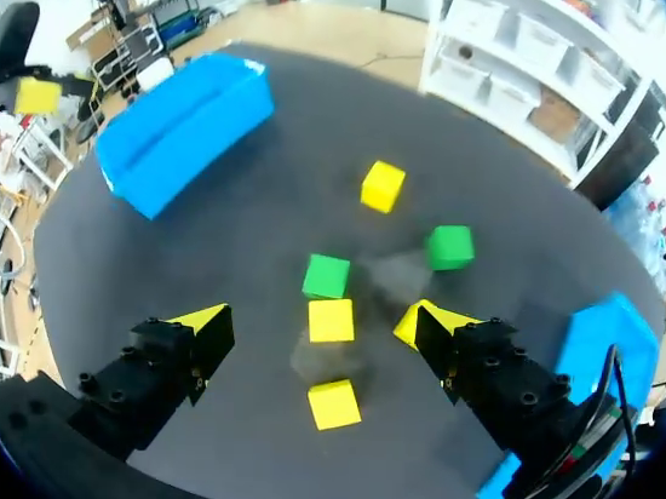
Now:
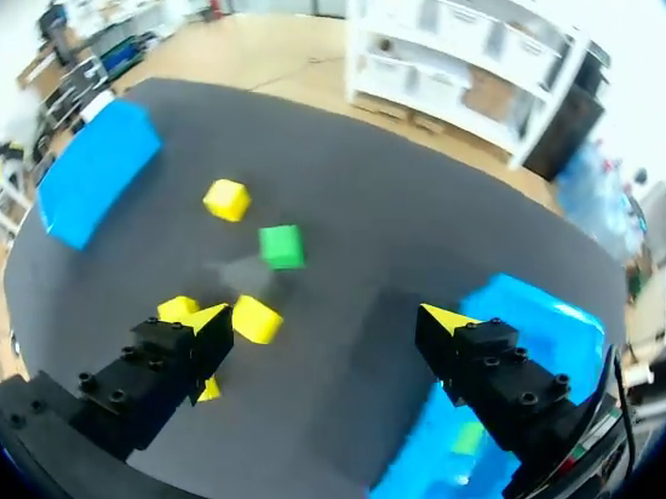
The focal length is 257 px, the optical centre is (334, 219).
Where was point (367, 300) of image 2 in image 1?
[513, 308]
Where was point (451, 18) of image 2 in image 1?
[529, 36]
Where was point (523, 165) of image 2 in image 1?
[577, 191]
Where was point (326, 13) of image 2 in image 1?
[394, 11]
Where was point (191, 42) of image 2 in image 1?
[256, 22]
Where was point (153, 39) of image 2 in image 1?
[214, 14]
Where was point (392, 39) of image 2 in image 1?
[472, 47]
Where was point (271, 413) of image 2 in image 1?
[415, 425]
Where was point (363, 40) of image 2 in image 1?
[441, 43]
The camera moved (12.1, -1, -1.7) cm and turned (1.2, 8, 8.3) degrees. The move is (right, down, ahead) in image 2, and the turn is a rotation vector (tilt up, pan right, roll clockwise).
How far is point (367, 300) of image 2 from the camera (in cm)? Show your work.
Same point in image 1: (513, 308)
Lens distortion: too large to triangulate
Estimated depth ≈ 22.3 cm
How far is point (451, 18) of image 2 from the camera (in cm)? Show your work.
Same point in image 1: (529, 36)
Lens distortion: too large to triangulate
Estimated depth ≈ 81.1 cm
